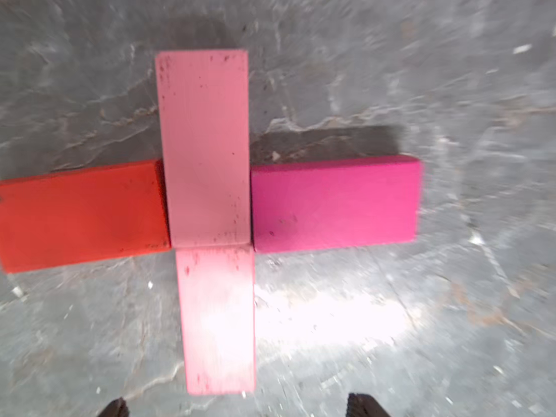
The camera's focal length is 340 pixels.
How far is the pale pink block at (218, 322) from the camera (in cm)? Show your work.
Real span ≈ 5.9 cm
Edges: (214, 247), (222, 394)
Apparent span = √((222 - 214)² + (394 - 247)²) = 147 px
Distance from the camera = focal length × real span / apparent span = 340 × 5.9 / 147 = 13.6 cm
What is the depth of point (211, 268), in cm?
12.5
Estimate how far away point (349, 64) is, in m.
0.12
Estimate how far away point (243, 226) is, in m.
0.12
